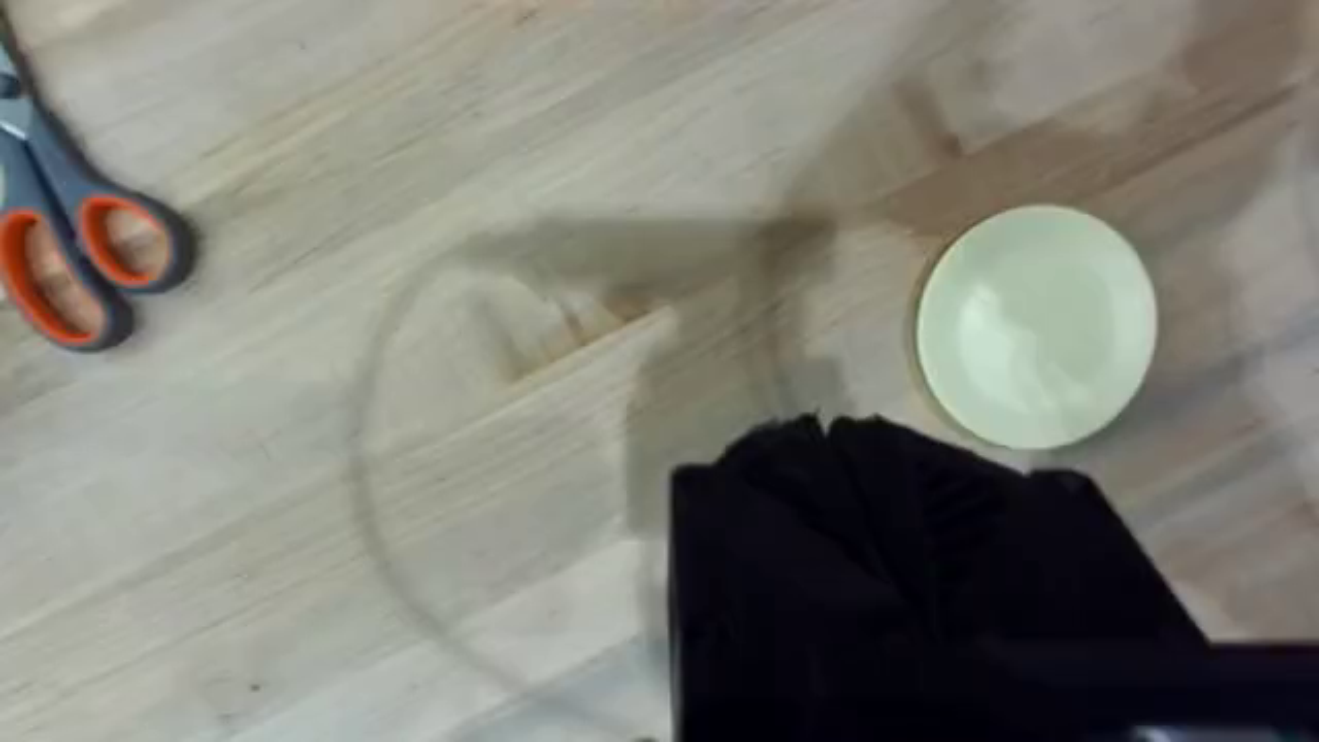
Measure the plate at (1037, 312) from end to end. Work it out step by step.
Physical span ≈ 11.5 cm
Edges: (1036, 207), (1036, 448)
Span in the image = 448 - 207 = 241 px
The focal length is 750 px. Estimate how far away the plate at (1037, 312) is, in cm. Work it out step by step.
Depth = focal length · physical span / span in the image = 750 · 11.5 / 241 = 35.8 cm
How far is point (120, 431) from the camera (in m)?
0.351
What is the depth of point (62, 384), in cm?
34.8
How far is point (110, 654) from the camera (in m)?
0.358
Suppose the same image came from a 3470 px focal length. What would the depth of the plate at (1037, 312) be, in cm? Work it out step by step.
Depth = focal length · physical span / span in the image = 3470 · 11.5 / 241 = 165.6 cm
